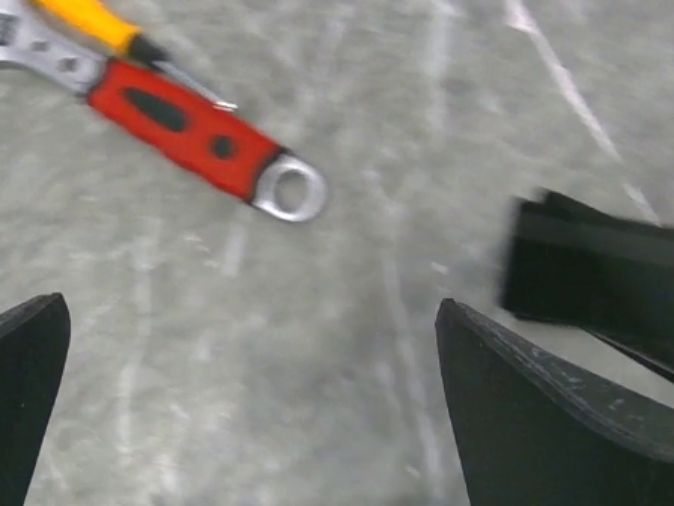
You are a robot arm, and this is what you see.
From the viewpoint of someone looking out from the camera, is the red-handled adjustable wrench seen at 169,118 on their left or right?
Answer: Left.
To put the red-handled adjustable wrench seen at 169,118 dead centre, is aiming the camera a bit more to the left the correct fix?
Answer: Yes.
